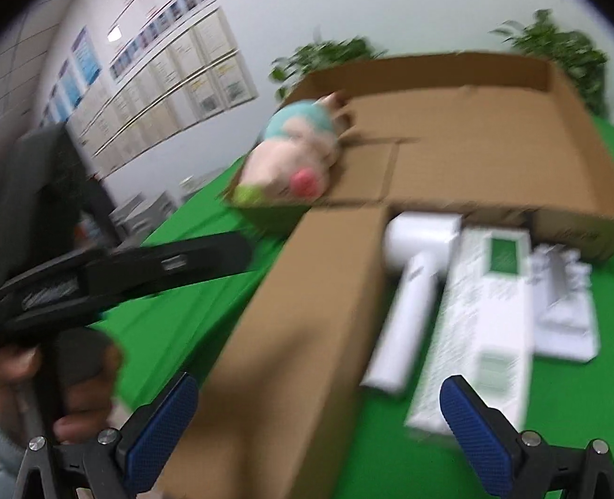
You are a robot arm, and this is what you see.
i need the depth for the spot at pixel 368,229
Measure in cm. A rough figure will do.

23 cm.

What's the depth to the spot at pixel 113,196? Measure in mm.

3224 mm.

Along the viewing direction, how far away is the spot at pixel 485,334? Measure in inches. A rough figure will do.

6 in.

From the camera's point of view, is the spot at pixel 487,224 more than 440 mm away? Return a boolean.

False

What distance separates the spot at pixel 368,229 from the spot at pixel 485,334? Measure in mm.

123 mm.

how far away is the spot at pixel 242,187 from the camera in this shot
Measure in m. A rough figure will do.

0.35 m.

